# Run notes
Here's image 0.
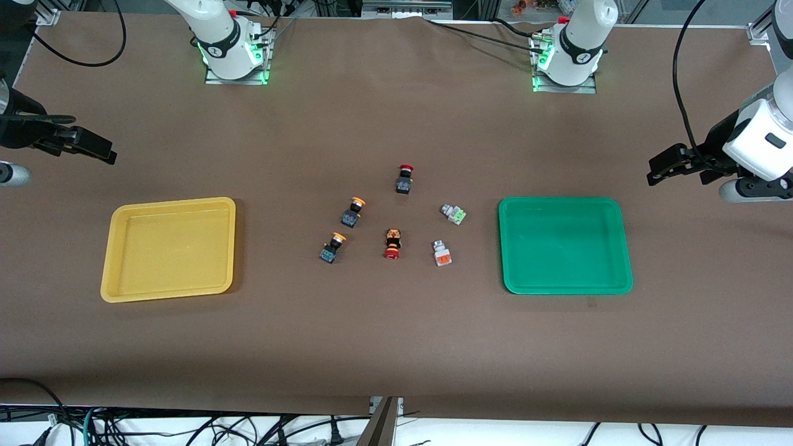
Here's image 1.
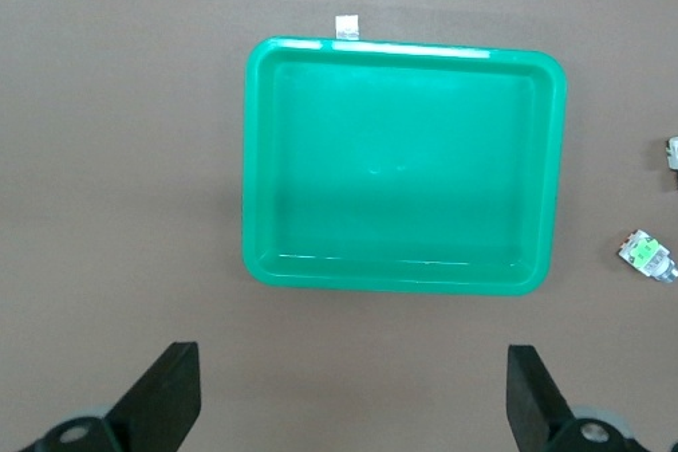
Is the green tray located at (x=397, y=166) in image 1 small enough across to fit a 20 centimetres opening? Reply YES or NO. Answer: NO
